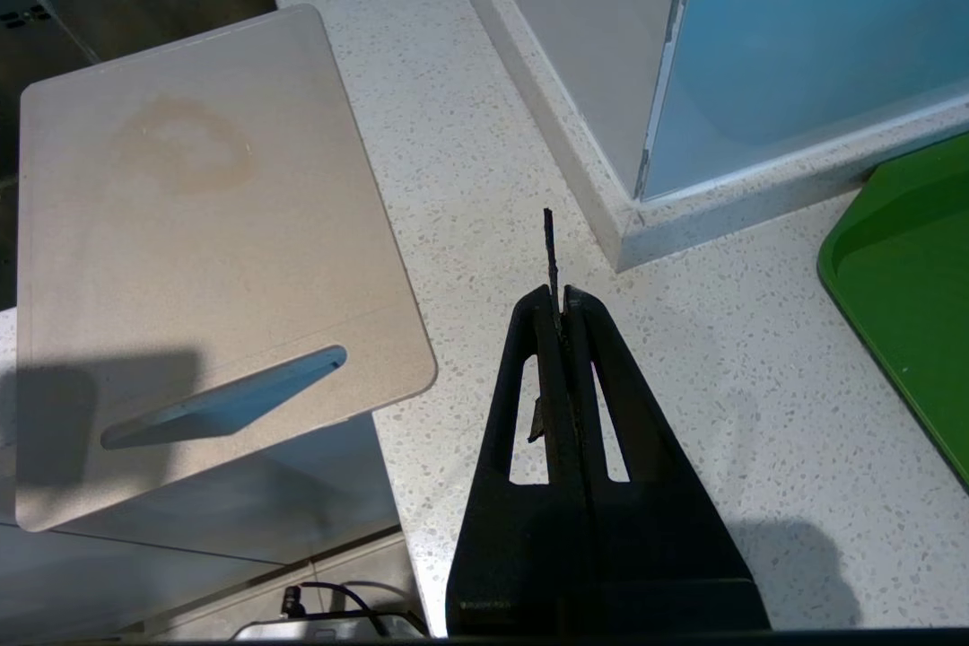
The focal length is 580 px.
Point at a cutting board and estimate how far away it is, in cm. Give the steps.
Location: (199, 250)
Opposite edges: (17, 314), (379, 193)
Size in pixels = √((379 - 17)² + (314 - 193)²) = 382 px
Actual size ≈ 24.7 cm
Distance from the camera = focal length · actual size / size in pixels = 580 · 24.7 / 382 = 37.5 cm
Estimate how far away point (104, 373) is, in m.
0.357
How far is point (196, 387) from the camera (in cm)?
35.2
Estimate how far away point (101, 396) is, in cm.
35.0
